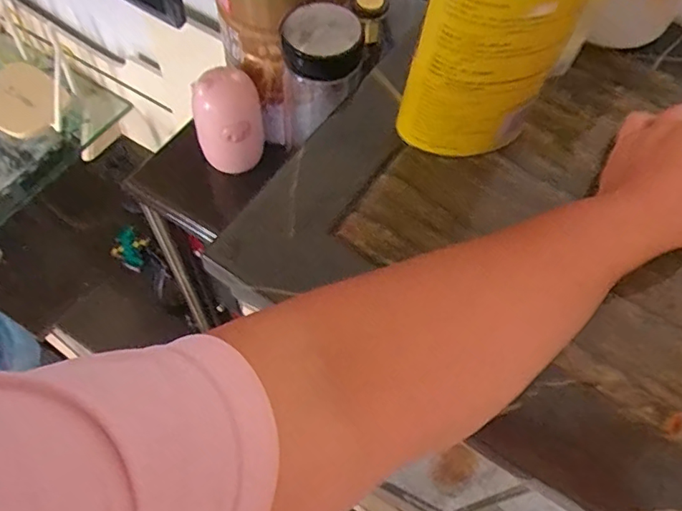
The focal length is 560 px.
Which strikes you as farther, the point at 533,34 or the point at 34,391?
the point at 533,34

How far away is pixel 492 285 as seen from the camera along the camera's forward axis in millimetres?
288

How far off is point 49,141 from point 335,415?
3.821 ft

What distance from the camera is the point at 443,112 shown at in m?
0.373

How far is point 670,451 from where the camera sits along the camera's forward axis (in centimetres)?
32.5

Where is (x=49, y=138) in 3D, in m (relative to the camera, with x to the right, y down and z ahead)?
(-0.620, -0.249, 1.183)

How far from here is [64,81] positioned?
1.141m

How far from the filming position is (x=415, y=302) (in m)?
0.277

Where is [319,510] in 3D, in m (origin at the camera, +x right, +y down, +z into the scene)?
(-0.010, 0.121, 0.265)

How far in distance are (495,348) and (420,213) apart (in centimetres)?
13.1

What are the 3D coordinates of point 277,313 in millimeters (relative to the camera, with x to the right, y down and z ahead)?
(-31, 29, 276)

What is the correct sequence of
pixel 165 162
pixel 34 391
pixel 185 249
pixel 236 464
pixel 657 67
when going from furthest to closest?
pixel 185 249 > pixel 165 162 > pixel 657 67 > pixel 236 464 > pixel 34 391

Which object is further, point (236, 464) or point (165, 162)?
point (165, 162)

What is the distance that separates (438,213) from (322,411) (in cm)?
18.9

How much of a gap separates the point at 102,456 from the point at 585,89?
17.40 inches

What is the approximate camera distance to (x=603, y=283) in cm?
32.0

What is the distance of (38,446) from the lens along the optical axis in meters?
0.177

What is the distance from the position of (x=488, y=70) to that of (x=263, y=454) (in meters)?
0.251

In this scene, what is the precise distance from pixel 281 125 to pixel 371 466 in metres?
0.362

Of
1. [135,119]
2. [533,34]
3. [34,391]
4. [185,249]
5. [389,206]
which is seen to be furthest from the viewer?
[135,119]

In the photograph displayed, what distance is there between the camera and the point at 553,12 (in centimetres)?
31.0

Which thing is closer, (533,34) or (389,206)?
(533,34)

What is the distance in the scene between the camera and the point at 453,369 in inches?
10.98
